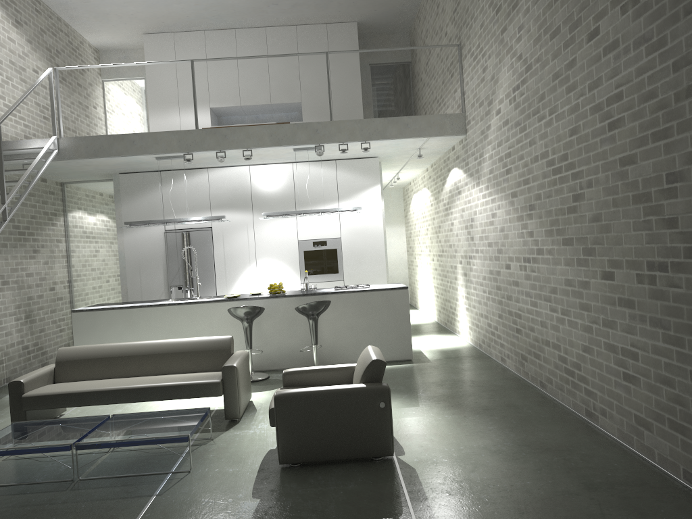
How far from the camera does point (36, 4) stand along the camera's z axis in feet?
32.1

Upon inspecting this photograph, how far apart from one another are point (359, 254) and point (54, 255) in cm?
499

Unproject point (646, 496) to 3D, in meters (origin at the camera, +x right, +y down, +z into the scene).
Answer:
(1.72, 1.36, 3.43)

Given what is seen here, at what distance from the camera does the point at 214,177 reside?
31.8 feet

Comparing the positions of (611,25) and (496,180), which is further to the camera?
(496,180)

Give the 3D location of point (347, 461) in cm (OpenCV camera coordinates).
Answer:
(1, 146, 431)

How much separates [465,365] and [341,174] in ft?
12.9

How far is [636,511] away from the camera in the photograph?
325 cm

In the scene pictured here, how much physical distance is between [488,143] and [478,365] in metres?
2.70

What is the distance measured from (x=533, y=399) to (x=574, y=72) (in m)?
2.94

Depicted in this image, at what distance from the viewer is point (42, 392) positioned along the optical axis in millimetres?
5451

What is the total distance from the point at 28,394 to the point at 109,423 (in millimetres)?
1157

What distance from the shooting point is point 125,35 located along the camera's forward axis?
1175 centimetres

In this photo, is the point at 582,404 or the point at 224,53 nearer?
the point at 582,404

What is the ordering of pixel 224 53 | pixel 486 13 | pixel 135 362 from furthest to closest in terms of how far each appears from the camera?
pixel 224 53
pixel 486 13
pixel 135 362

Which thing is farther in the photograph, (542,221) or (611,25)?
(542,221)

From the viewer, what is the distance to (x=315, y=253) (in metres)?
9.75

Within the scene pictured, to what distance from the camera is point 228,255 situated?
971 cm

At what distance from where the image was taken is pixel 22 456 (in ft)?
16.2

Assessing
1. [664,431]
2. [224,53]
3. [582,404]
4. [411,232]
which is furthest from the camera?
[411,232]

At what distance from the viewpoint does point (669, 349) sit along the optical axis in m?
3.63

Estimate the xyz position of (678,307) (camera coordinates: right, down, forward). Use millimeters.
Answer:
(1940, 278, 3501)

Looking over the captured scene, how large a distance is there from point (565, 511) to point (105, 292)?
8856 millimetres
